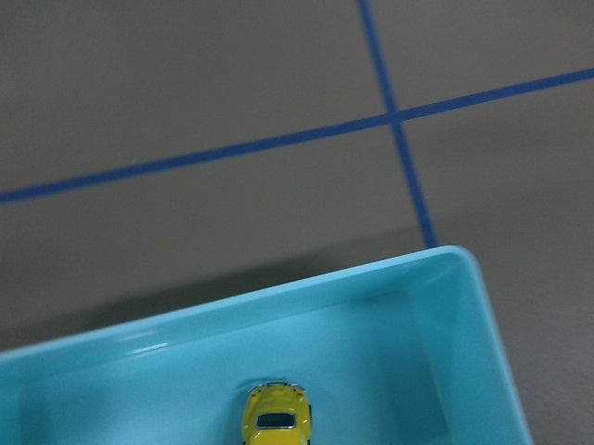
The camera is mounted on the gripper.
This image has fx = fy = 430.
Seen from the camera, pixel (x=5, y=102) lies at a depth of 41.9cm.
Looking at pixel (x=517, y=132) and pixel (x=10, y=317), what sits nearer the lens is pixel (x=10, y=317).
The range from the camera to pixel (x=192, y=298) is 36.7cm.
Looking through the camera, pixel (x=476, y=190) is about 40.4cm away.
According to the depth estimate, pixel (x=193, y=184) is 39.9cm from the camera.
